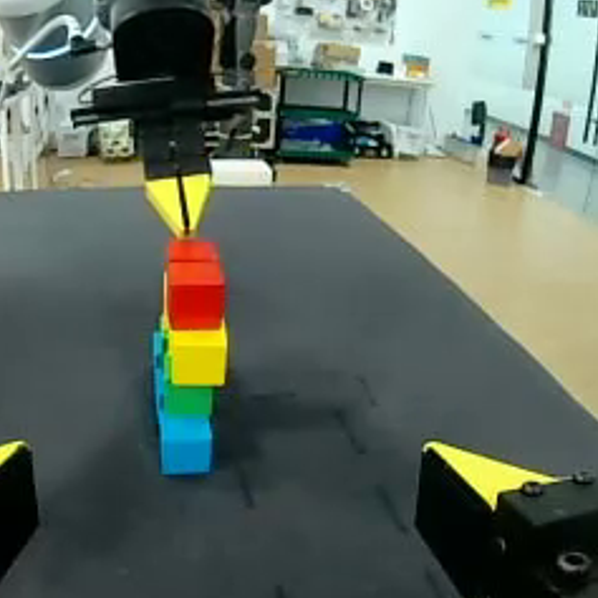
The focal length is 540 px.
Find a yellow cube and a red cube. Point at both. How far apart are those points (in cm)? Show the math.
Yellow cube: at (198, 351), depth ≈ 29.4 cm
Red cube: at (193, 281), depth ≈ 29.7 cm
Gap across the image ≈ 3.9 cm
Depth gap = 29.7 − 29.4 = 0.3 cm
Total distance = √(gap across the image² + depth gap²) = √(3.9² + 0.3²) = 3.9 cm
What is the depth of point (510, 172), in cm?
410.2
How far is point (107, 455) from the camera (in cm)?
32.3
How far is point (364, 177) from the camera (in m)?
3.876
